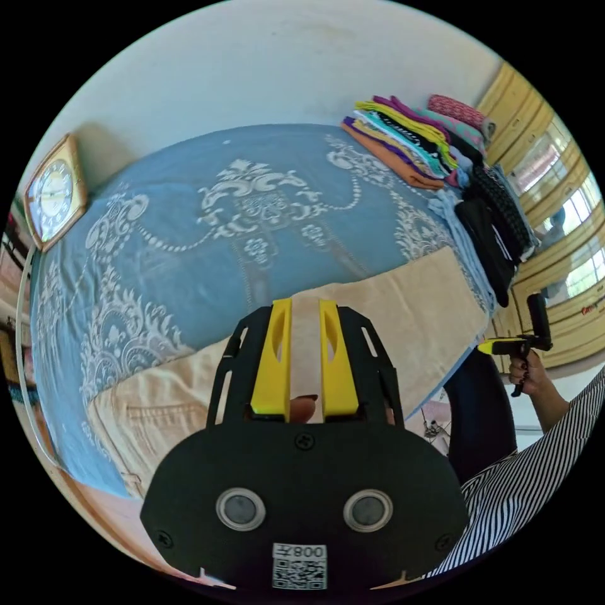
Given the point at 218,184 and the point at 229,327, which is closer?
the point at 229,327

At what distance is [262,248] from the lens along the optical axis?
41.5 cm

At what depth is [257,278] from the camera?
39.3 cm

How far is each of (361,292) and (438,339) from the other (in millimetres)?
267

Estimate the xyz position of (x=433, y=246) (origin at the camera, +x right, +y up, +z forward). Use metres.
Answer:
(0.477, 0.233, 0.537)

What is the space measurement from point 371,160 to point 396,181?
17.0cm

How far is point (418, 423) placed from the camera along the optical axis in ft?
3.63

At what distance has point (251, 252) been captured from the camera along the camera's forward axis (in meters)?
0.41

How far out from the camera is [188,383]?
267mm

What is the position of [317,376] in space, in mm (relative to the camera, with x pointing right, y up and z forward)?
(22, -133, 336)

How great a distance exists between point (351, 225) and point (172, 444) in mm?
707

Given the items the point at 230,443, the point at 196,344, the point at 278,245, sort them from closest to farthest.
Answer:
the point at 230,443 → the point at 196,344 → the point at 278,245

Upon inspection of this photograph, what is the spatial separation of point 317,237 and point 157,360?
0.50 metres

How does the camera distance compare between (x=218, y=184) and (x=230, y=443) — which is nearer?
(x=230, y=443)

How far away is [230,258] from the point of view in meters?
0.40

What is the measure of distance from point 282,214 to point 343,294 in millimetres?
284

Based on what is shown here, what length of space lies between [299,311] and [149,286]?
38.5 centimetres

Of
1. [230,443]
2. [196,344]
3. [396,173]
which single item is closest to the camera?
[230,443]

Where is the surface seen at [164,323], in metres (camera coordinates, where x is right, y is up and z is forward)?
(-0.323, -0.032, 0.327)

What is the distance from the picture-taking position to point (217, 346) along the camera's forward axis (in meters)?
0.32

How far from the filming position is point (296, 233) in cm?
44.3

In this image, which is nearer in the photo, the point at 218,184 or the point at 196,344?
the point at 196,344

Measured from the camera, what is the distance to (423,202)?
24.20 inches
